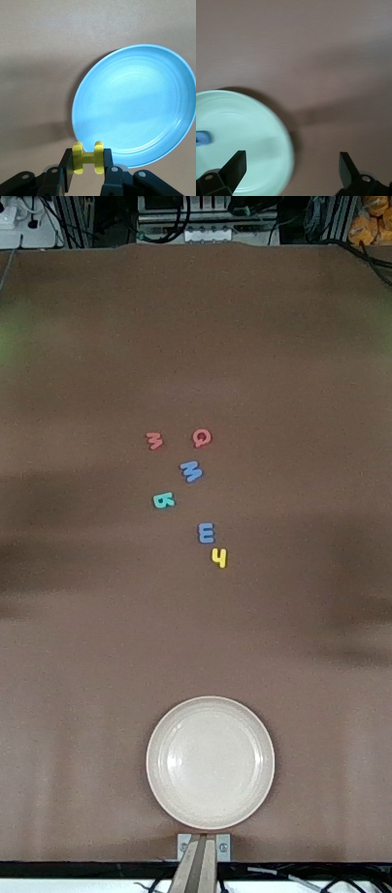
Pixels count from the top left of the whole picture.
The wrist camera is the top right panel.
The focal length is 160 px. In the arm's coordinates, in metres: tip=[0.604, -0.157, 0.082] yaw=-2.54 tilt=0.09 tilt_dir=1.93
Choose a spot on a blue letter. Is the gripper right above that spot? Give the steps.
Blue letter: at (199, 138)
Going straight down, the gripper lands at: (297, 129)
Gap right in the image ≈ -0.155 m
Gap up in the image ≈ -0.010 m
Image right, in the arm's axes = (cos(yaw), sin(yaw)) = (cos(-2.54), sin(-2.54)) = (-0.824, -0.566)
Image up, in the arm's axes = (-sin(yaw), cos(yaw)) = (0.566, -0.824)
Move = gap right × image right + gap up × image up = -0.155 × (-0.824, -0.566) + (-0.010) × (0.566, -0.824) = (0.122, 0.096) m
New position = tip + move = (0.604, -0.157) + (0.122, 0.096) = (0.726, -0.061) m
Length of the move = √(0.122² + 0.096²) = 0.155 m
Lined up (within 0.02 m)? 0.155 ≥ 0.02, so no
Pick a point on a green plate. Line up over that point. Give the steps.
Green plate: at (252, 134)
Going straight down, the gripper lands at: (297, 129)
Gap right in the image ≈ -0.071 m
Gap up in the image ≈ -0.006 m
Image right, in the arm's axes = (cos(yaw), sin(yaw)) = (cos(-2.54), sin(-2.54)) = (-0.824, -0.566)
Image up, in the arm's axes = (-sin(yaw), cos(yaw)) = (0.566, -0.824)
Move = gap right × image right + gap up × image up = -0.071 × (-0.824, -0.566) + (-0.006) × (0.566, -0.824) = (0.055, 0.045) m
New position = tip + move = (0.604, -0.157) + (0.055, 0.045) = (0.659, -0.112) m
Length of the move = √(0.055² + 0.045²) = 0.071 m
Already lined up (within 0.02 m)? 0.071 ≥ 0.02, so no
